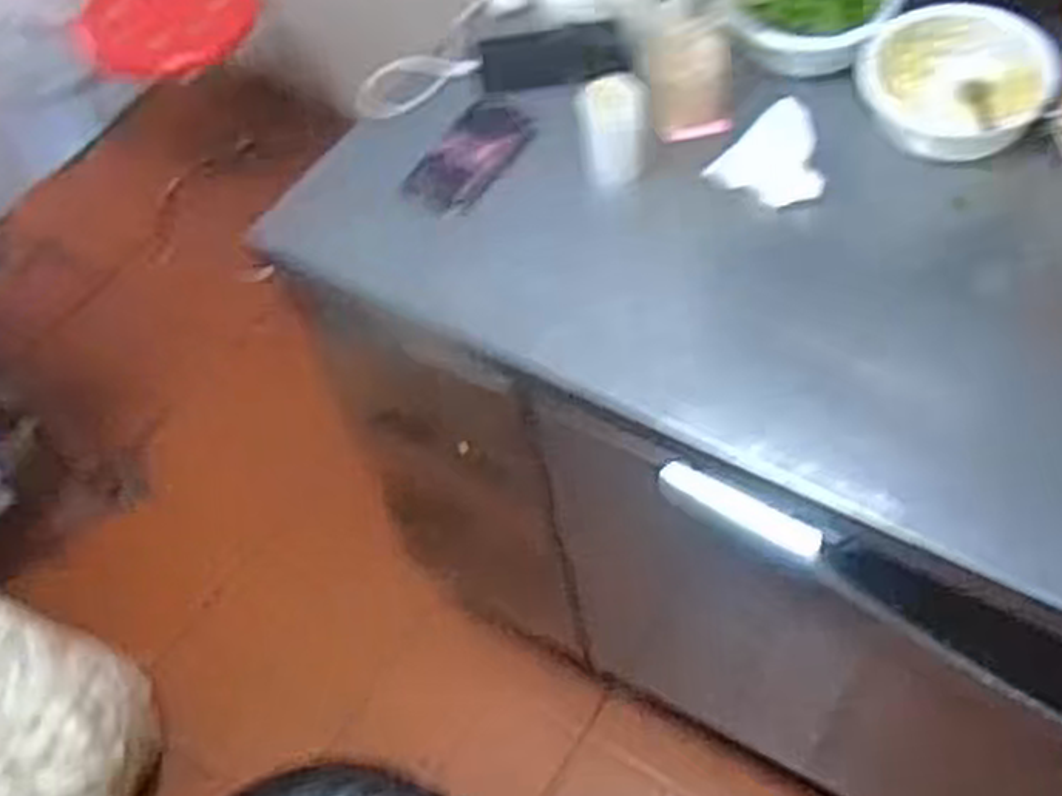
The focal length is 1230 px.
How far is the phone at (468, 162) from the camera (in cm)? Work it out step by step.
Edges: (516, 105), (423, 205)
Real size across the view ≈ 12.6 cm
Apparent size = √((516 - 423)² + (205 - 105)²) = 137 px
Depth = focal length · real size / apparent size = 1230 · 12.6 / 137 = 113.1 cm
